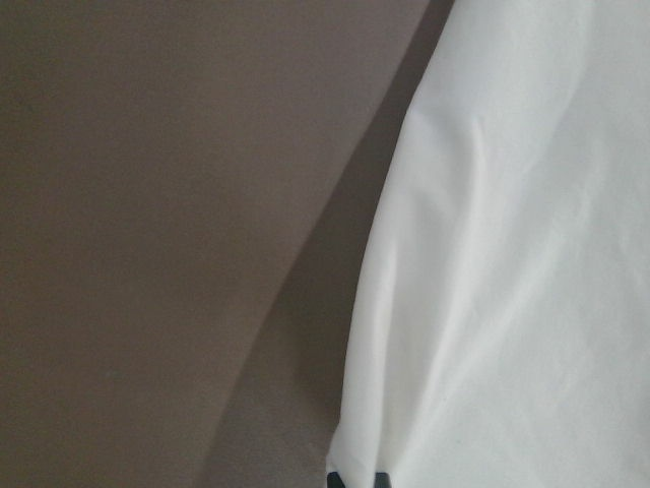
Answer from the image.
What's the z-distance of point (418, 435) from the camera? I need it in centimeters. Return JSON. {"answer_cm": 19.2}
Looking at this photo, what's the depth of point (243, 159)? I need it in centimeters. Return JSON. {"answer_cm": 19.5}
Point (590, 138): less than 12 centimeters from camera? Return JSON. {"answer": false}
